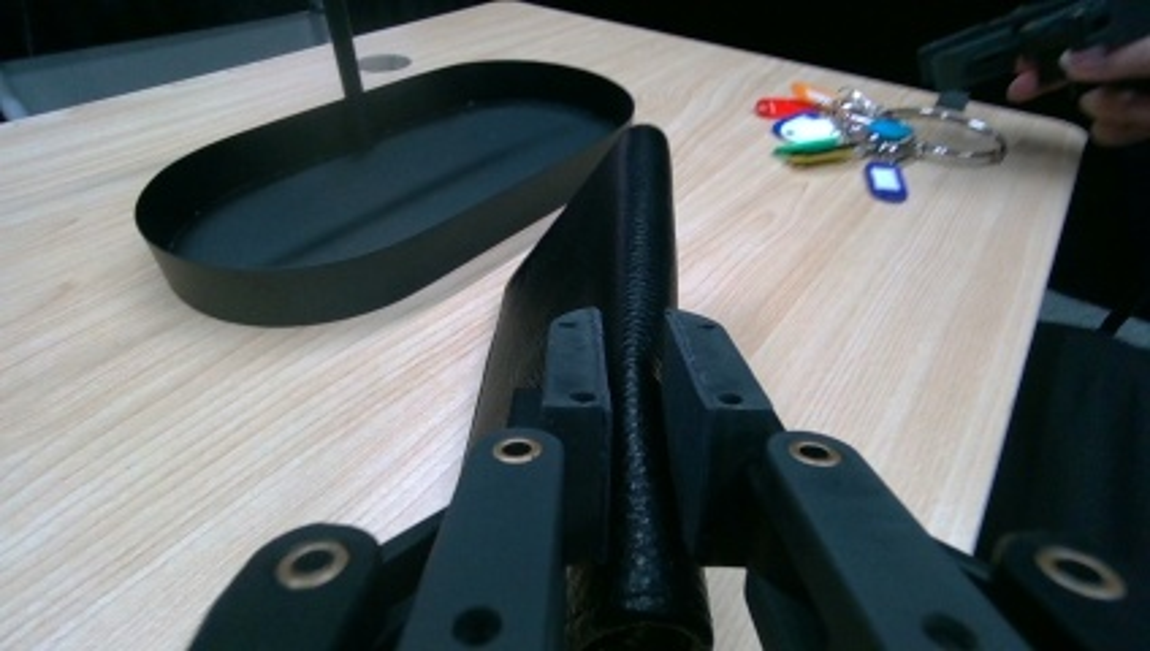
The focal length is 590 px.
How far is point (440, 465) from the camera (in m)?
0.203
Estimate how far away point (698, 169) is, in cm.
37.5
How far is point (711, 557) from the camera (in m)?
0.081
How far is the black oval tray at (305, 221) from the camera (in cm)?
33.7
